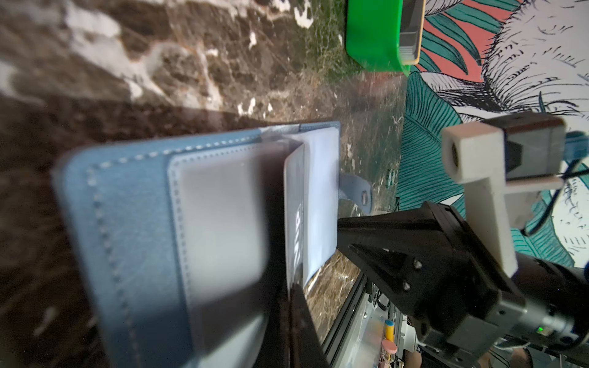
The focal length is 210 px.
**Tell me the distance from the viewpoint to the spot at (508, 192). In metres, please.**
0.118 metres

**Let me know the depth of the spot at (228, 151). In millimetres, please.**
69 millimetres

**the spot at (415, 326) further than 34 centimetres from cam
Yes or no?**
no

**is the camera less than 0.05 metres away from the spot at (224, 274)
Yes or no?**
no

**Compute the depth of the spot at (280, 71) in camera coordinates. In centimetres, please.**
10.4 centimetres

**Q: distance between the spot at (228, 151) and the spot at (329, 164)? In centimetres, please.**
9.1 centimetres

